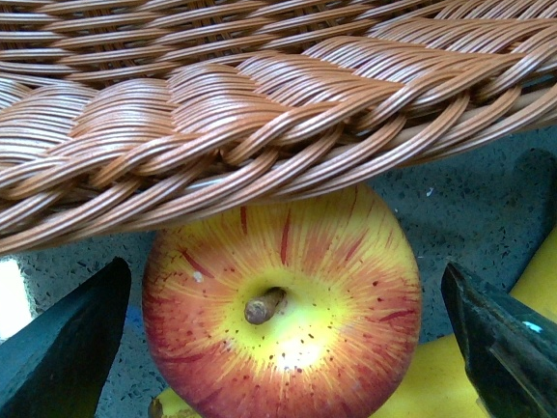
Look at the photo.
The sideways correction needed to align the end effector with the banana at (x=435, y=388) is 2 in right.
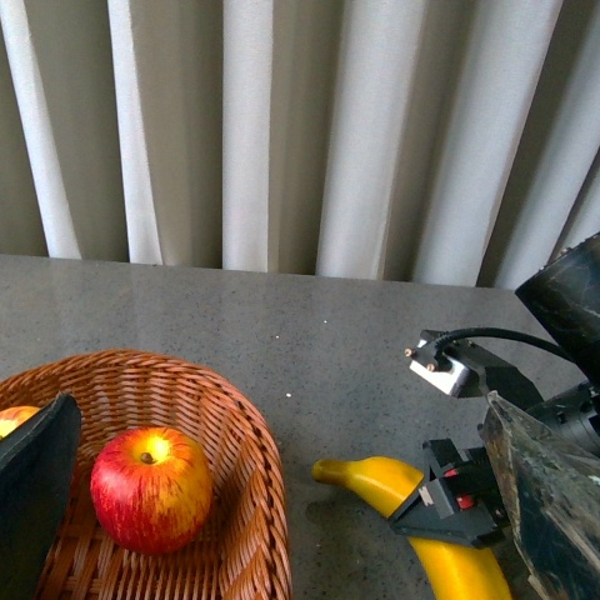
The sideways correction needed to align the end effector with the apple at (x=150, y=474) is 2 in left.
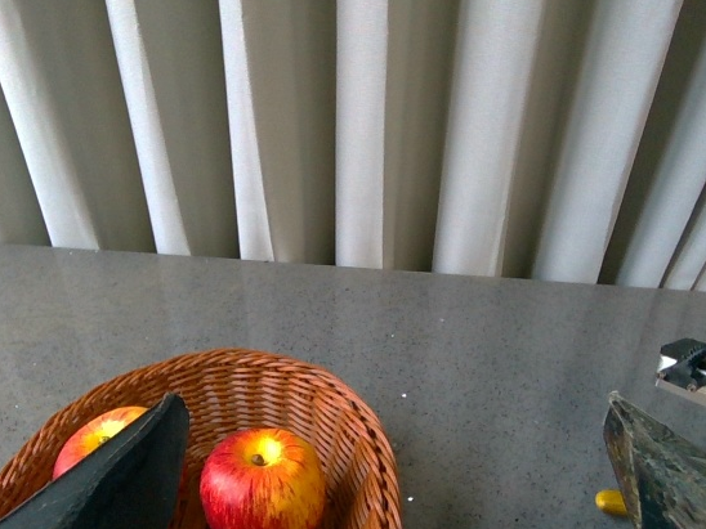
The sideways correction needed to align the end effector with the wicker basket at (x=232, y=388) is 4 in left.
